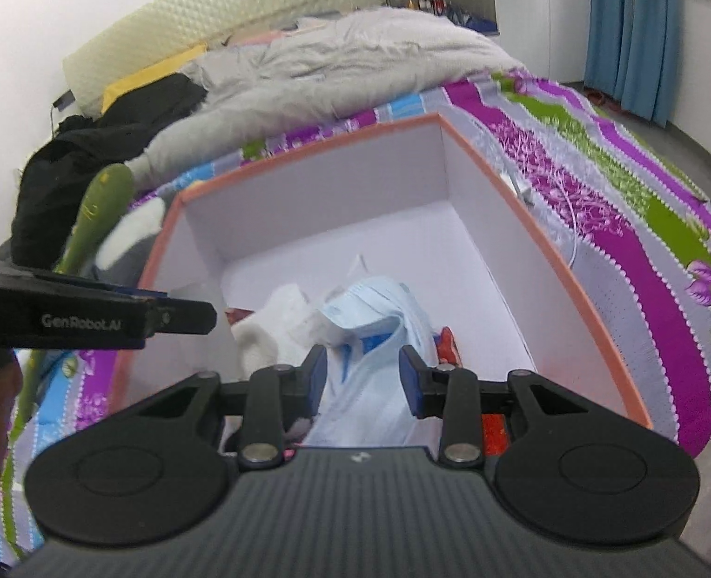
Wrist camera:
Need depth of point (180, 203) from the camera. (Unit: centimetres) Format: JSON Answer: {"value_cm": 34.8}
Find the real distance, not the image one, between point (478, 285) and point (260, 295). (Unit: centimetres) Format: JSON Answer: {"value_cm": 23.4}
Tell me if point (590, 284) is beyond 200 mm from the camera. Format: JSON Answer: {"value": true}
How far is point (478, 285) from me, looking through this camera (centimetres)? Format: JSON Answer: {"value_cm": 31.9}
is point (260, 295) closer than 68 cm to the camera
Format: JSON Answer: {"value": true}
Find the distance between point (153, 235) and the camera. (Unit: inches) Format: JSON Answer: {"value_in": 14.2}
